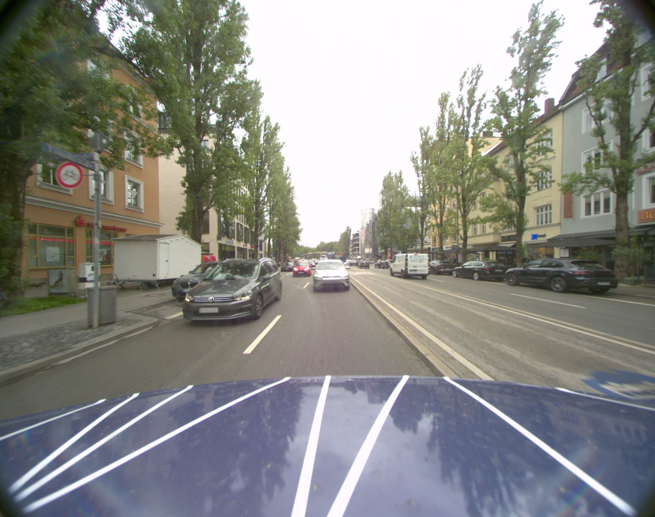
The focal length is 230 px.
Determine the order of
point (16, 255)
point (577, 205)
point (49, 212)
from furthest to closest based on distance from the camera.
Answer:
point (577, 205) > point (49, 212) > point (16, 255)

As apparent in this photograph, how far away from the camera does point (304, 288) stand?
13.0m

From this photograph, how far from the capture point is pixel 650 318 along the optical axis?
21.3 ft

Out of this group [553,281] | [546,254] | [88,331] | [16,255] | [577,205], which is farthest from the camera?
[546,254]

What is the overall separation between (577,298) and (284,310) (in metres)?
12.4

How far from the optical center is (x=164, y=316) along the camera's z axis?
7.31m

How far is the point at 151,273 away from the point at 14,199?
5.65 m

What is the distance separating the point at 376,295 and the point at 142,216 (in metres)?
21.1

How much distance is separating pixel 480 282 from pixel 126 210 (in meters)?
27.3

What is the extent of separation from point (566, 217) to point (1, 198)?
34697mm

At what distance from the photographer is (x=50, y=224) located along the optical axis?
43.1 ft

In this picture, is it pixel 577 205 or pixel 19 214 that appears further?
pixel 577 205

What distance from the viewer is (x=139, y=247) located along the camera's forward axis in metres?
12.0

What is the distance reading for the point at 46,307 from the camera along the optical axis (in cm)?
752

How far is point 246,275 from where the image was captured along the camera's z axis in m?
8.54

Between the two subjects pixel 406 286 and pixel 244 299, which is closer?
pixel 244 299

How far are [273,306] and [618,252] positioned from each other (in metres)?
18.9

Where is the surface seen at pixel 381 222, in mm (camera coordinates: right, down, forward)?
(13598, -10118, 59779)

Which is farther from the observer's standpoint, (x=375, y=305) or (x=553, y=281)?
(x=553, y=281)

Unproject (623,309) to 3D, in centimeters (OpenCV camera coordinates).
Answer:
(993, 164, 775)

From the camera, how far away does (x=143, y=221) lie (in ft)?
63.6

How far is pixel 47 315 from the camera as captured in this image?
7055 mm

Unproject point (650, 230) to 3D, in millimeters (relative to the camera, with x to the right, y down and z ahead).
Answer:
(22062, -2107, 15790)
